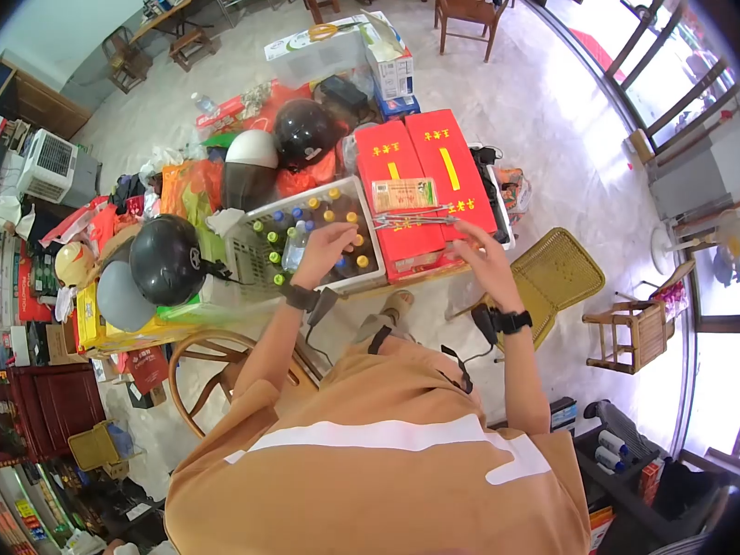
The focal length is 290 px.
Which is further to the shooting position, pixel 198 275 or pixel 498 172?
pixel 498 172

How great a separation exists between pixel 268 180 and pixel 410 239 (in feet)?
1.98

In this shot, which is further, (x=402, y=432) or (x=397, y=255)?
(x=397, y=255)

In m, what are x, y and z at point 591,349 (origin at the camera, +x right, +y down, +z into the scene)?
(1.405, 0.440, 1.340)

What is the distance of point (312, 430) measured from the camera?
24.1 cm

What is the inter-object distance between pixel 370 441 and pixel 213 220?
839mm

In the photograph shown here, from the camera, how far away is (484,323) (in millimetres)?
442

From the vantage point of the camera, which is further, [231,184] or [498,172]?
[498,172]

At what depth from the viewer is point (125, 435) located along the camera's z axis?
58.78 inches

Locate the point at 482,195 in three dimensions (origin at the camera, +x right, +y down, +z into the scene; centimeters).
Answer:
(24.5, -17.7, 56.7)

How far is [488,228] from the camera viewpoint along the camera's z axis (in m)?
0.57

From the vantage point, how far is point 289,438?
0.755 ft

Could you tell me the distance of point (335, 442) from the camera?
0.23 metres

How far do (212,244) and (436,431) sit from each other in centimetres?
77.2

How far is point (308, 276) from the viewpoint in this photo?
17.96 inches

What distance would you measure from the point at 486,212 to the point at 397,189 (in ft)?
0.65

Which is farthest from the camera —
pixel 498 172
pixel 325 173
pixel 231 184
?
pixel 498 172

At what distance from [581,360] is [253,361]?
72.57 inches

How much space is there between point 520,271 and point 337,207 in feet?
2.83

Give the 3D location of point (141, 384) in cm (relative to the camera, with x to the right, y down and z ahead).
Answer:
(-140.1, 66.0, 123.4)

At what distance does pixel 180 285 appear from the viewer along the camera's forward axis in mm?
599

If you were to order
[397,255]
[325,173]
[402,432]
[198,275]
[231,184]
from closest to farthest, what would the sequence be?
[402,432], [397,255], [198,275], [231,184], [325,173]

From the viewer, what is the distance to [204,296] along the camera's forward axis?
2.225 feet
